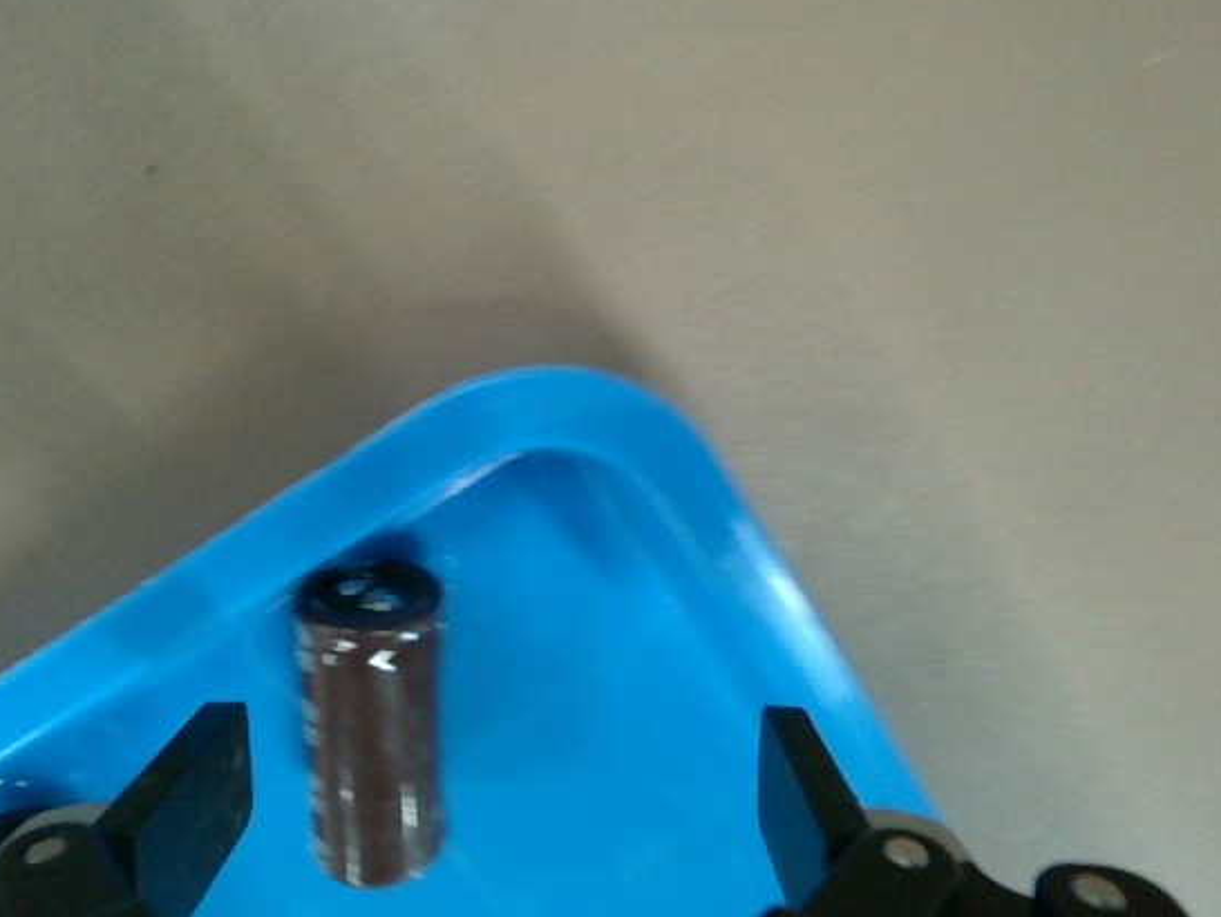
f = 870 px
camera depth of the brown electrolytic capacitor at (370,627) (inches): 6.5
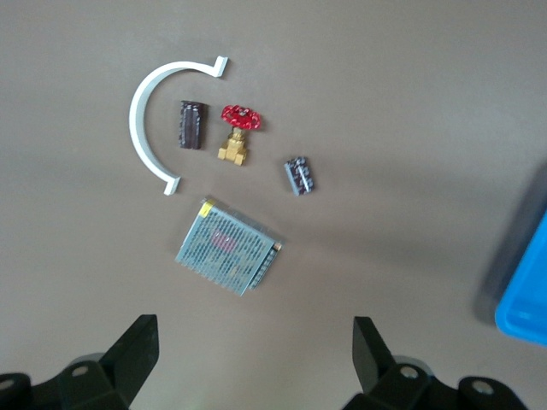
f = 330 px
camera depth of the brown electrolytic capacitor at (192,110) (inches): 17.0
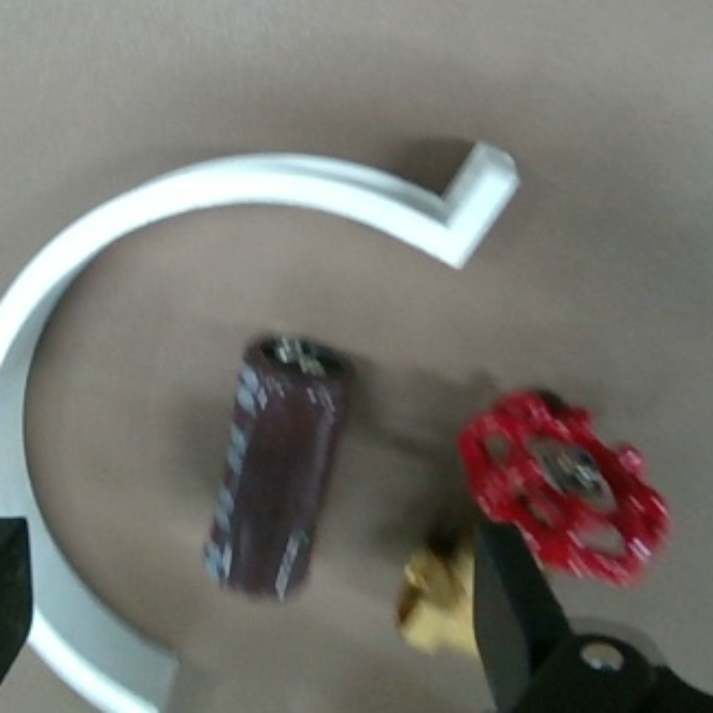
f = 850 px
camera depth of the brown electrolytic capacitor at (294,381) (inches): 8.2
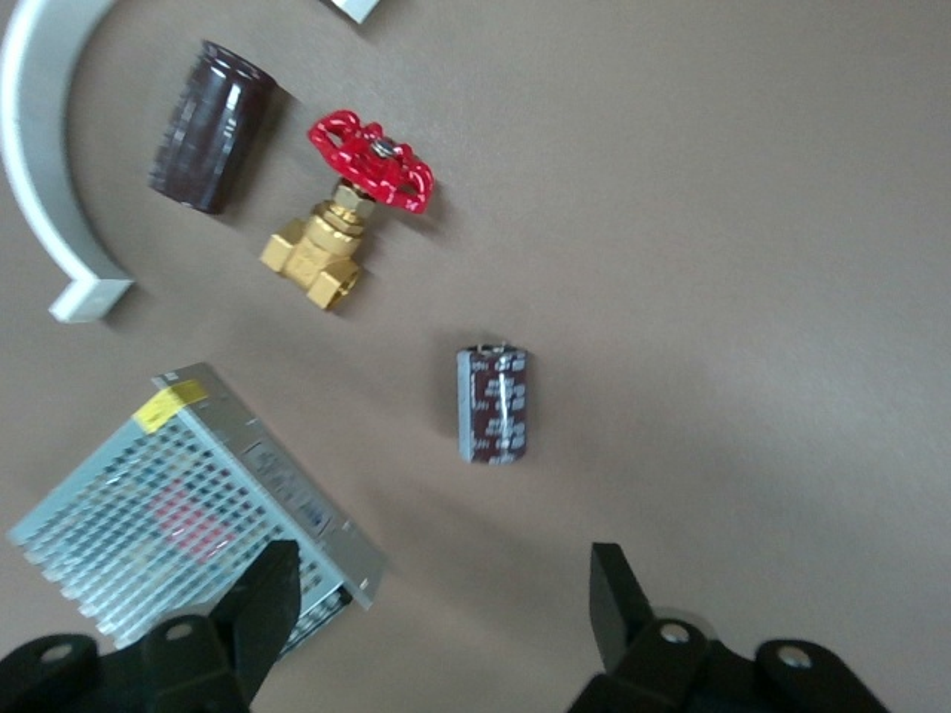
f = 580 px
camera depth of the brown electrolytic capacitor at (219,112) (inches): 8.9
